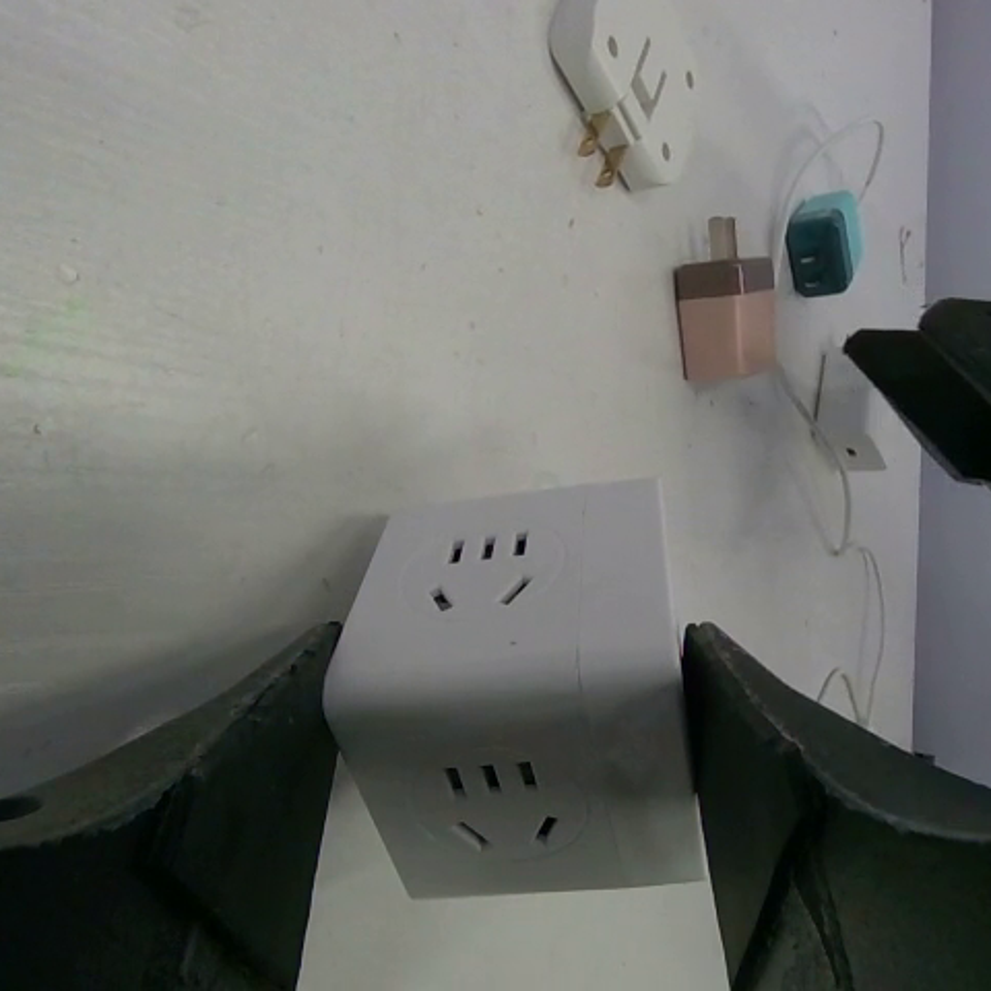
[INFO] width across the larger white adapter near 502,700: 6 cm
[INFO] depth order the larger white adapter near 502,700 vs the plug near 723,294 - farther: the plug
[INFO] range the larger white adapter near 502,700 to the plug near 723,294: 21 cm
